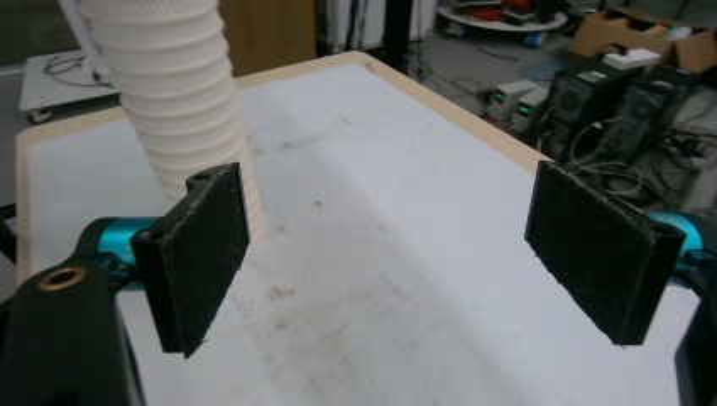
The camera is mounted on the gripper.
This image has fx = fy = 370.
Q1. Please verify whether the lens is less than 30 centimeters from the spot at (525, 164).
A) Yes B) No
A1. B

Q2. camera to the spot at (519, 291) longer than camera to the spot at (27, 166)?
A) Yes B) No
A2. B

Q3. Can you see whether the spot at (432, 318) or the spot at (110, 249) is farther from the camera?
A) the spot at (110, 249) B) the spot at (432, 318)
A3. B

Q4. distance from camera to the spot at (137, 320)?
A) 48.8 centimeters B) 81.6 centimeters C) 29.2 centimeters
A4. C

